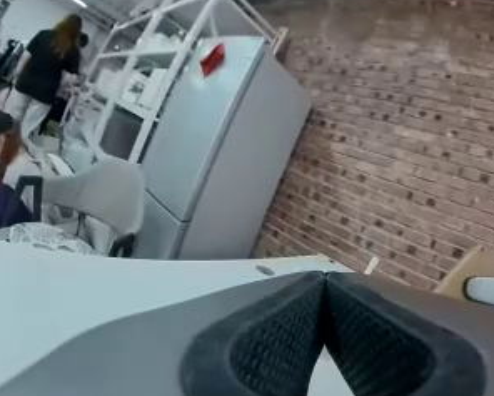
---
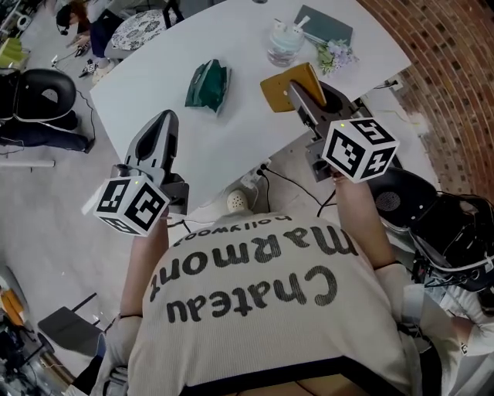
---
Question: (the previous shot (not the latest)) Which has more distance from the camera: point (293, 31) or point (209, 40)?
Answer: point (293, 31)

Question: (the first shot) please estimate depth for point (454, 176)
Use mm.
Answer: 872

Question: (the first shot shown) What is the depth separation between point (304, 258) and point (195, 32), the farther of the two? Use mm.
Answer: 237

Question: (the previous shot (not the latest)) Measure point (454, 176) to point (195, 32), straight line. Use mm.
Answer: 1533

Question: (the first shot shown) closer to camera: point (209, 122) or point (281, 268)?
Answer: point (281, 268)

